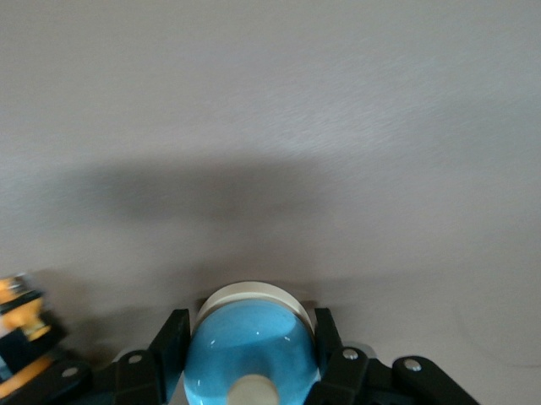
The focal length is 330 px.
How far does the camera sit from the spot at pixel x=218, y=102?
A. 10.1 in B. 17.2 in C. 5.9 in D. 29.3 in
C.
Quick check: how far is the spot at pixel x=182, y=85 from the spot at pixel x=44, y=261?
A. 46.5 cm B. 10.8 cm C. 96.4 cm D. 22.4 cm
B.
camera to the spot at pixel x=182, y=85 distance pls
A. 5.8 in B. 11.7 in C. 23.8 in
A.
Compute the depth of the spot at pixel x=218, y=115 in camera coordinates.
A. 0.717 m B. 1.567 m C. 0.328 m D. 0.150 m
D.
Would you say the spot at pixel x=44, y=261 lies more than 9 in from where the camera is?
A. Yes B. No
B.
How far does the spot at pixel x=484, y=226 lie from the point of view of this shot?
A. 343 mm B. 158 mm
B.
